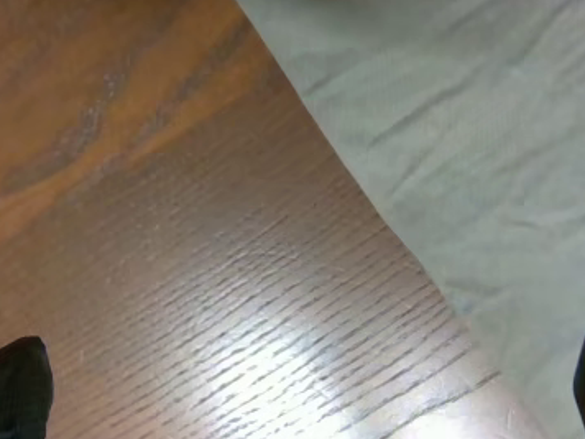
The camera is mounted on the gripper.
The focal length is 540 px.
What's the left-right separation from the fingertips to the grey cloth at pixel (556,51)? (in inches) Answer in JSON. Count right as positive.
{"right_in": 3.5}
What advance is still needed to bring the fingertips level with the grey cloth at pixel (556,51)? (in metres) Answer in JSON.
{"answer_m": 0.123}
